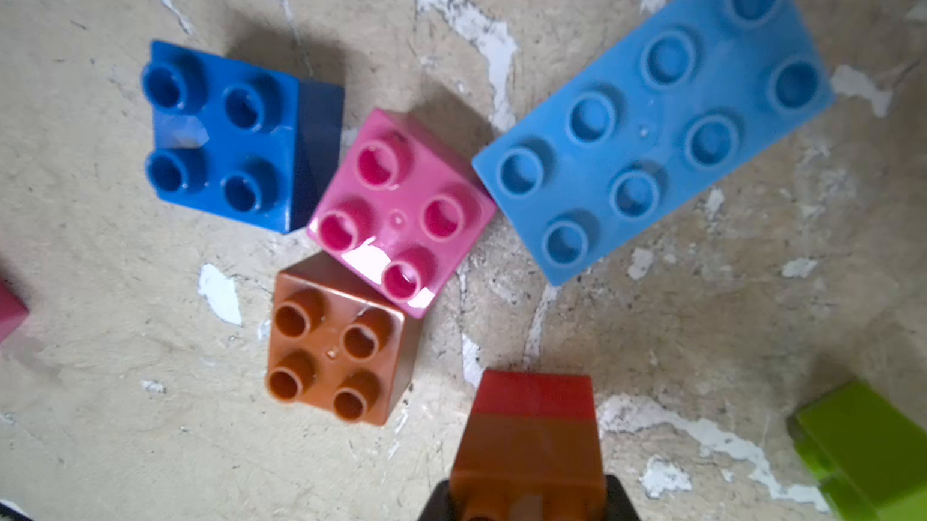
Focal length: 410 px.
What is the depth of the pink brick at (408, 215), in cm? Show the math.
Actual span ≈ 3.1 cm
Edges: (340, 166), (466, 256)
Span in the image = sqrt((466 - 340)^2 + (256 - 166)^2) = 155 px
Distance from the camera = focal length * actual span / span in the image = 410 * 3.1 / 155 = 8.2 cm
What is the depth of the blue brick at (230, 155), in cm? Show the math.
Actual span ≈ 3.1 cm
Edges: (216, 214), (253, 65)
Span in the image = sqrt((253 - 216)^2 + (214 - 65)^2) = 154 px
Distance from the camera = focal length * actual span / span in the image = 410 * 3.1 / 154 = 8.3 cm
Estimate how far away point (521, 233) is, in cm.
8.6
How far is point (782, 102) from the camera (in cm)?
7.5
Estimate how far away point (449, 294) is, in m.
0.113
